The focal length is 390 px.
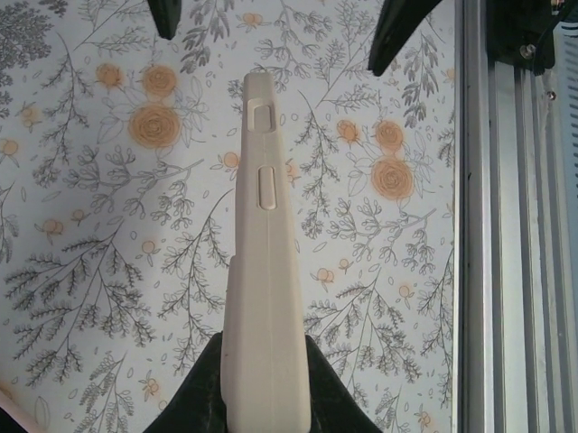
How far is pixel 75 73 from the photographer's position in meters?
0.291

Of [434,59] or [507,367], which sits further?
[434,59]

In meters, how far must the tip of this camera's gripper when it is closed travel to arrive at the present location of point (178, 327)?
0.193

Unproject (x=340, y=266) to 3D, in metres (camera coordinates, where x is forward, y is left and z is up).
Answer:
(0.314, -0.040, -0.040)

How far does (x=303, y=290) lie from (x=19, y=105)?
255 millimetres

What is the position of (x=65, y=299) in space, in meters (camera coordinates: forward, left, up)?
(0.252, 0.152, -0.057)

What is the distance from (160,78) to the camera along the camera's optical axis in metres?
0.309

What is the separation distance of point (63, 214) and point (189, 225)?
0.292 ft

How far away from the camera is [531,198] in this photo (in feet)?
1.242

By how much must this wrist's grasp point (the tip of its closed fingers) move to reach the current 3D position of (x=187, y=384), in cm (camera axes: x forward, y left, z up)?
(-2.9, 1.1, 0.5)

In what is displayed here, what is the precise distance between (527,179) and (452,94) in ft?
0.350

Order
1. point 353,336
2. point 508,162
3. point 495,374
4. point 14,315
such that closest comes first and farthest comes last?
point 14,315, point 353,336, point 495,374, point 508,162

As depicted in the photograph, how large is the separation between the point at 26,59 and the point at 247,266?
1.016 feet

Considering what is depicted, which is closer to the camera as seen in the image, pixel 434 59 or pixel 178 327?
pixel 178 327

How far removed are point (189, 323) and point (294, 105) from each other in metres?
0.198

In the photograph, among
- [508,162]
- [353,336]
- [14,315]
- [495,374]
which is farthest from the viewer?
[508,162]

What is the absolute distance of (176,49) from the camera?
0.320 meters

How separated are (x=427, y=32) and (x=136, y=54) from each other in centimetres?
28.2

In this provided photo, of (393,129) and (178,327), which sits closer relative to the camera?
(178,327)

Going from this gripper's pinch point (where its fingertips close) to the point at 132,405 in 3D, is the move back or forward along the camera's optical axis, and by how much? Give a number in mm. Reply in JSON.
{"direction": "forward", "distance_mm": 154}

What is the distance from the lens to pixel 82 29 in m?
0.301

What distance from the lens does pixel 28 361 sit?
23.8 centimetres

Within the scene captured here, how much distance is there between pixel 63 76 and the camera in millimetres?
288

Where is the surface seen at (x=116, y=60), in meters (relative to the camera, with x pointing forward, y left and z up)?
(0.303, 0.140, 0.126)

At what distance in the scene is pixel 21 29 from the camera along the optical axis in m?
0.287

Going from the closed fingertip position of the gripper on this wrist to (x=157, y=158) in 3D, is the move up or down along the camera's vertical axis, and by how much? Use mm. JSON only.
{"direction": "up", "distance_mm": 79}

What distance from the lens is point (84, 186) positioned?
27.3 centimetres
